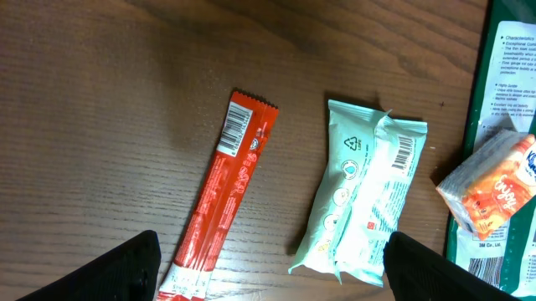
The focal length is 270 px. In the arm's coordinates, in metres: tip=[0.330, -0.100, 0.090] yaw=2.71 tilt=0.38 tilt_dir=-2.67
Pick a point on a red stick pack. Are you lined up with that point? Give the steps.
Red stick pack: at (252, 114)
Going straight down, the gripper lands at: (235, 179)
Offset right in the picture ~ 0.012 m
Offset up in the picture ~ 0.044 m
Picture right, in the arm's axes = (cos(yaw), sin(yaw)) = (cos(2.71), sin(2.71)) = (-0.908, 0.418)
Picture up, in the arm's axes = (-sin(yaw), cos(yaw)) = (-0.418, -0.908)
Move = offset right * picture right + offset up * picture up = 0.012 * (-0.908, 0.418) + 0.044 * (-0.418, -0.908) = (-0.029, -0.035) m
New position = tip + move = (0.330, -0.100) + (-0.029, -0.035) = (0.301, -0.135) m
Length of the move = sqrt((-0.029)**2 + (-0.035)**2) = 0.045 m
Lined up (within 0.02 m)? 0.045 >= 0.02, so no
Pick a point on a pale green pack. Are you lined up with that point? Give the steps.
Pale green pack: at (377, 142)
Going straight down, the gripper lands at: (235, 179)
Offset right in the picture ~ 0.093 m
Offset up in the picture ~ 0.026 m
Picture right, in the arm's axes = (cos(yaw), sin(yaw)) = (cos(2.71), sin(2.71)) = (-0.908, 0.418)
Picture up, in the arm's axes = (-sin(yaw), cos(yaw)) = (-0.418, -0.908)
Move = offset right * picture right + offset up * picture up = 0.093 * (-0.908, 0.418) + 0.026 * (-0.418, -0.908) = (-0.095, 0.015) m
New position = tip + move = (0.330, -0.100) + (-0.095, 0.015) = (0.235, -0.085) m
Length of the move = sqrt((-0.095)**2 + 0.015**2) = 0.096 m
Lined up (within 0.02 m)? 0.096 >= 0.02, so no
